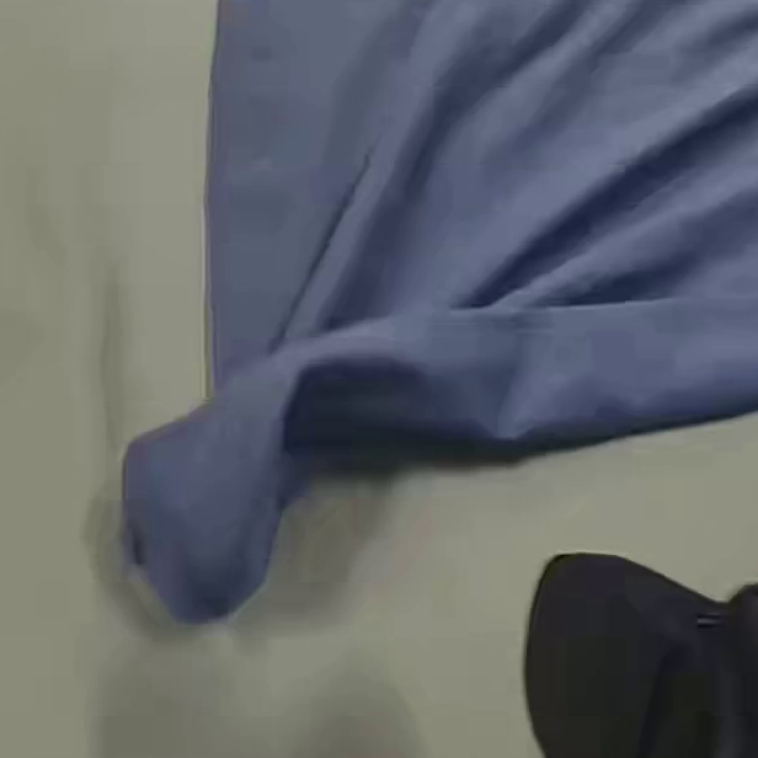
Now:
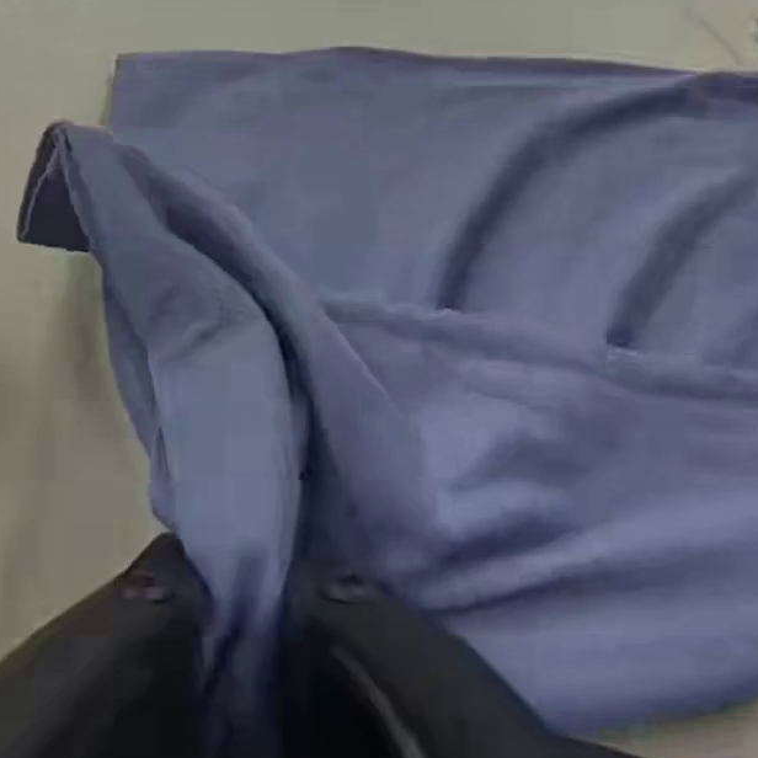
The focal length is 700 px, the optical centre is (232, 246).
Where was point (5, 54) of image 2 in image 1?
out of view
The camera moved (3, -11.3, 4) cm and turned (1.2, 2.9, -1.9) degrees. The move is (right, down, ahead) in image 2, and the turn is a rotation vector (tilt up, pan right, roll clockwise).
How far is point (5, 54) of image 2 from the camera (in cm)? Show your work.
Match in image 1: out of view, so can't triangulate
Estimated depth ≈ 37.8 cm
